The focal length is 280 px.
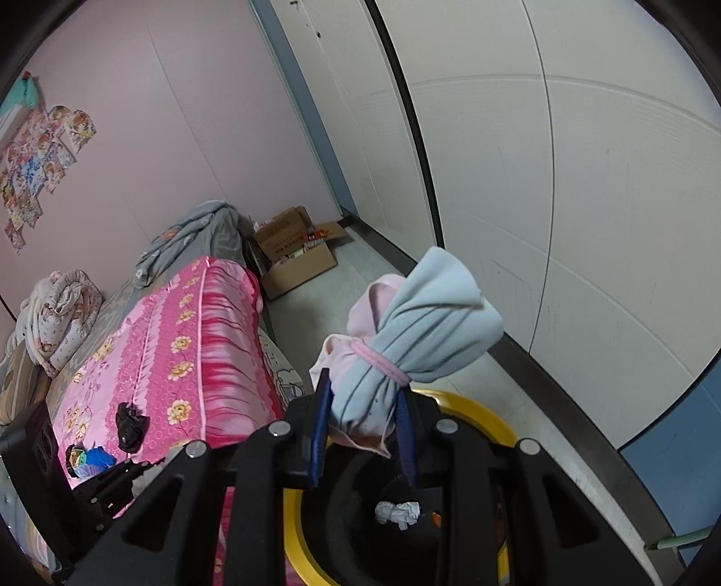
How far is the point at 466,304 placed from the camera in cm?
9.4

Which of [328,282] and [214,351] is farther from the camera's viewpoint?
[328,282]

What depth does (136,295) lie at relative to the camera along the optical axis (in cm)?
101.7

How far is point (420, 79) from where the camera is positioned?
0.429 meters

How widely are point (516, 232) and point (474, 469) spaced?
53.1 centimetres

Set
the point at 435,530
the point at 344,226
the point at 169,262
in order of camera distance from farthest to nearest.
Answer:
1. the point at 344,226
2. the point at 169,262
3. the point at 435,530

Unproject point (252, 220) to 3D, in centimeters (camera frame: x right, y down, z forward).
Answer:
(-68.8, -54.2, 159.2)

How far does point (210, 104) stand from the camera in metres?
1.089

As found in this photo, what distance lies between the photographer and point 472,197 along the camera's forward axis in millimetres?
540

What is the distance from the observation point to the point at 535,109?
264mm

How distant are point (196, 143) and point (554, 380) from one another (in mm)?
1945

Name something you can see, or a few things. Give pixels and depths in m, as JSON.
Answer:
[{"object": "open cardboard box", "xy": [298, 261], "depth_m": 1.492}, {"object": "wardrobe doors", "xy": [563, 180], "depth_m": 0.299}]

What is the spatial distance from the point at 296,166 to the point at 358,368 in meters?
1.726

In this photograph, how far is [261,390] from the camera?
497 millimetres

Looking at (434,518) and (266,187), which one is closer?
(434,518)

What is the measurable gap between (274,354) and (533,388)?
0.737 m

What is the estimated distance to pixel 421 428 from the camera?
78mm

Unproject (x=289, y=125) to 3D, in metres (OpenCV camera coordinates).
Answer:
(-0.428, -1.080, 1.356)
